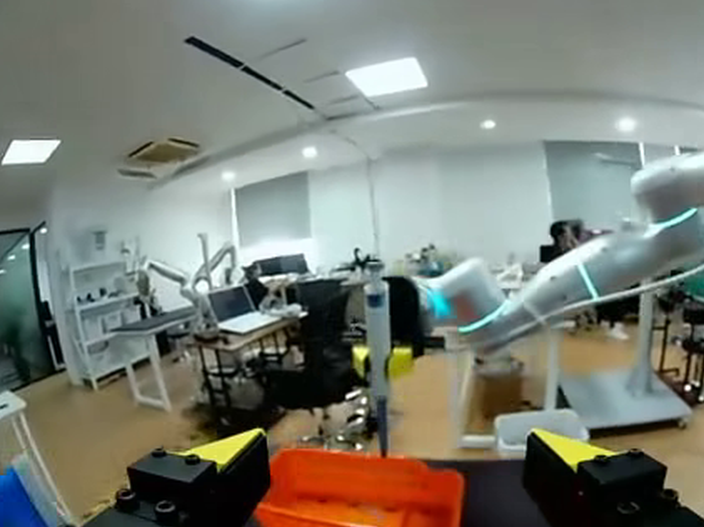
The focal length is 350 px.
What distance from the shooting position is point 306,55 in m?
2.33

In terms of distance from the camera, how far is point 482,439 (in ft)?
5.48

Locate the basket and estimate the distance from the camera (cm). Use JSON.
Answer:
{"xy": [362, 507], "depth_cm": 45.6}

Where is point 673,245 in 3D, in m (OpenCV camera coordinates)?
(0.477, -0.045, 0.371)

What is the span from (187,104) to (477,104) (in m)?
2.77

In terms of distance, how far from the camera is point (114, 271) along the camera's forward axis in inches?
161.33

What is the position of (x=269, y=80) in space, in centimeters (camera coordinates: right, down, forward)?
(-71.8, -153.3, 263.1)

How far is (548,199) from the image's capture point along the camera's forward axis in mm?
4520

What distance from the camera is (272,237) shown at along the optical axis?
615.6cm

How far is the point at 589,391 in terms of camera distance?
181.9cm

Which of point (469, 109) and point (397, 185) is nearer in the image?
point (469, 109)

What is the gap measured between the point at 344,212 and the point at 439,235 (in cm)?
155.1

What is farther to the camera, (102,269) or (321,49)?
(102,269)

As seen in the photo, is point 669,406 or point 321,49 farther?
point 321,49

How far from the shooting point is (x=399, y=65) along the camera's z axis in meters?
2.55

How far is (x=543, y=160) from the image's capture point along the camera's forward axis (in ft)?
14.77

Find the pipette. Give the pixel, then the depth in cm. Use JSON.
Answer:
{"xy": [377, 357], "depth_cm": 35.4}

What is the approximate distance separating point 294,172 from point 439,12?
4.33 meters

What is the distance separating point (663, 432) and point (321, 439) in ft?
6.73
